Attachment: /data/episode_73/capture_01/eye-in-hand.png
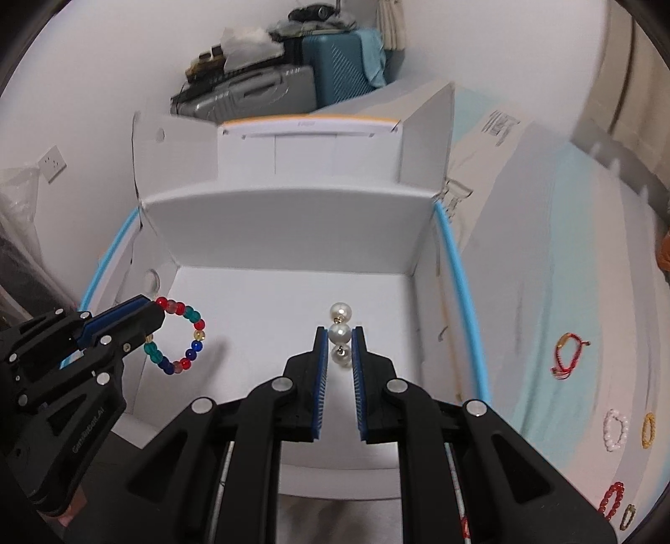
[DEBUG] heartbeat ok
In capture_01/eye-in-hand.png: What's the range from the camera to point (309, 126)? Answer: 0.398 meters
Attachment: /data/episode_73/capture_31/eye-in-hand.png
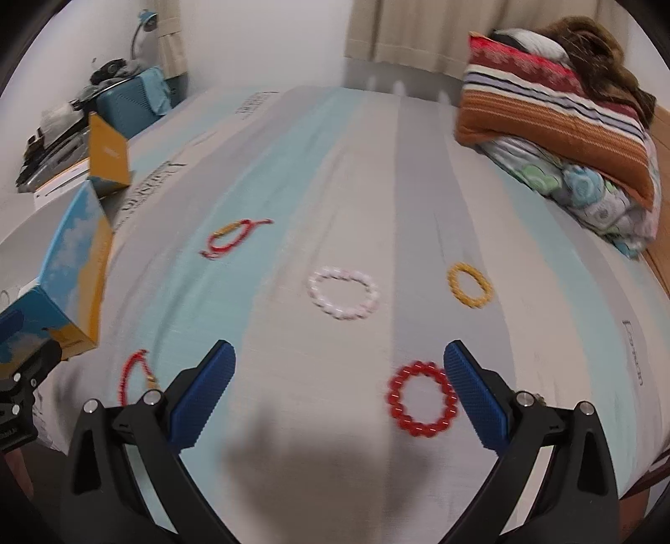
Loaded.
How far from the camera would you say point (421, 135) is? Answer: 0.658 meters
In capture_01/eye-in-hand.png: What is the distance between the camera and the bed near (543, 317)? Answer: 0.273 meters
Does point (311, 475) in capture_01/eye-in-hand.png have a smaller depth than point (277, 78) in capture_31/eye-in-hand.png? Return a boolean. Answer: true
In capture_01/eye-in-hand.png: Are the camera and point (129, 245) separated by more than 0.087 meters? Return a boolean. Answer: true
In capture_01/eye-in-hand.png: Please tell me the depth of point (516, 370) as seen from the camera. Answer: 0.234 meters
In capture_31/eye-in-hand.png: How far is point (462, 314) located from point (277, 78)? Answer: 1.188 meters
